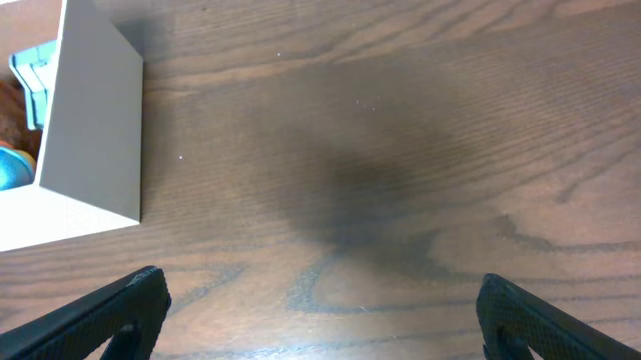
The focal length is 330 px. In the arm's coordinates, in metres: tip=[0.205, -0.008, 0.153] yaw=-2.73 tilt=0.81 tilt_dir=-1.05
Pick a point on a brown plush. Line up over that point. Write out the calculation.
Brown plush: at (23, 138)
Where the gripper would land: (341, 303)
Gap right in the image ≈ -0.265 m
Gap up in the image ≈ 0.127 m
Image right, in the arm's axes = (cos(yaw), sin(yaw)) = (cos(-2.73), sin(-2.73)) = (-0.916, -0.400)
Image up, in the arm's axes = (-sin(yaw), cos(yaw)) = (0.400, -0.916)
Move = gap right × image right + gap up × image up = -0.265 × (-0.916, -0.400) + 0.127 × (0.400, -0.916) = (0.294, -0.010) m
Target = tip + move = (0.205, -0.008) + (0.294, -0.010) = (0.499, -0.018) m
Length of the move = √(0.294² + (-0.010)²) = 0.294 m
Lined up to begin with (within 0.02 m)? 0.294 ≥ 0.02, so no
